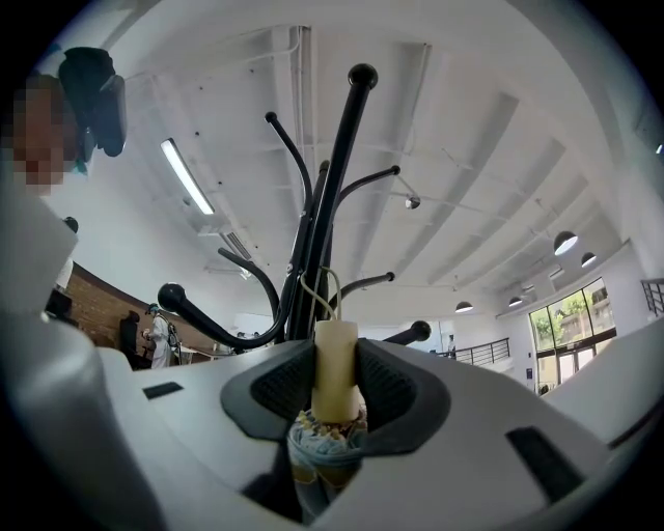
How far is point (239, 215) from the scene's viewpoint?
273.1 cm

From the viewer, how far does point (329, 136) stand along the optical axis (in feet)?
5.426

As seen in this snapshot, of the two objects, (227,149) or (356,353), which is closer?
(356,353)

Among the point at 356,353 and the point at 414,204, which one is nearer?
the point at 356,353

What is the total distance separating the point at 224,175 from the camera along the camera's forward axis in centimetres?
199.4

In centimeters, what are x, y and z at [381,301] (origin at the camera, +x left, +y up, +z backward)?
(-141.5, -114.4, -469.2)

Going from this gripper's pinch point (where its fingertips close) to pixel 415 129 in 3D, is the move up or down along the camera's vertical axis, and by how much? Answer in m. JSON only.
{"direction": "up", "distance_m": 1.699}

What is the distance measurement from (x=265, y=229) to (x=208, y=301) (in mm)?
2861

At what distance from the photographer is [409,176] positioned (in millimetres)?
2018

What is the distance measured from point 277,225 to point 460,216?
12.015 ft

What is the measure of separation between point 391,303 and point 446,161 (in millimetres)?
3982

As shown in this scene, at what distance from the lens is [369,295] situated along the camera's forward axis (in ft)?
15.868

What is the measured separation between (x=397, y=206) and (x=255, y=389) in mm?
2977

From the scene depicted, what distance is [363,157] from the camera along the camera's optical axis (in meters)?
1.900

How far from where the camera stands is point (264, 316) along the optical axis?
483.6 cm

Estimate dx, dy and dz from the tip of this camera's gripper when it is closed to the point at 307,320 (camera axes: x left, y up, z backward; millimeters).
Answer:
(20, -1, -38)

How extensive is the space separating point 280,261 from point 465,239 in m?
4.753

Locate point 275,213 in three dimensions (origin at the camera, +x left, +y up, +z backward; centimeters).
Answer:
(112.0, 95.8, -274.4)

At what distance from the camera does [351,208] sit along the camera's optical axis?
2.718 m

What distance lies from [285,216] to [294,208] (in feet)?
0.870

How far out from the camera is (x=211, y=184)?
2.071 metres

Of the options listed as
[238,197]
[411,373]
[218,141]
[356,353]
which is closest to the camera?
[411,373]

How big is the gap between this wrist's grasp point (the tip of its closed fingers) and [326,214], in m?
0.094

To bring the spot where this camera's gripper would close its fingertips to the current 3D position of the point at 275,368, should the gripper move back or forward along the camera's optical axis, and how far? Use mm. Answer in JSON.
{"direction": "back", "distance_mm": 40}

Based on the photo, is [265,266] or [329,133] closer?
[329,133]

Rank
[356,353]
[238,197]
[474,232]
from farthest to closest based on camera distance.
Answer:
1. [474,232]
2. [238,197]
3. [356,353]

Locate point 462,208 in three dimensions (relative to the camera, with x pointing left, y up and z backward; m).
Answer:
(-2.391, 1.050, -2.404)
